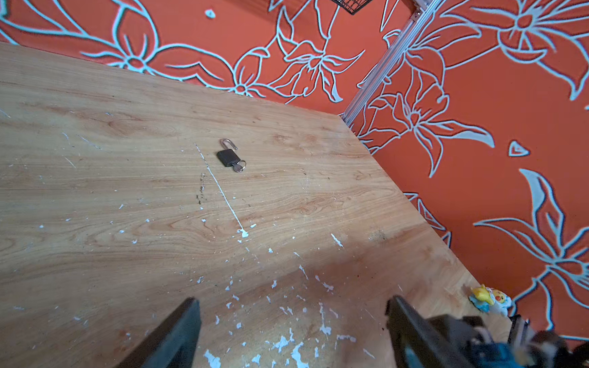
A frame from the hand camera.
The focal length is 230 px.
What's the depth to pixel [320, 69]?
68.4cm or so.
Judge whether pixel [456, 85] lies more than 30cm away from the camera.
Yes
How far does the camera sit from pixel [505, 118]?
Somewhere near 57.2cm.
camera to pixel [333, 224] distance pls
I'd estimate 44.0cm.
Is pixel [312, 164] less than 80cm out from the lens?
Yes
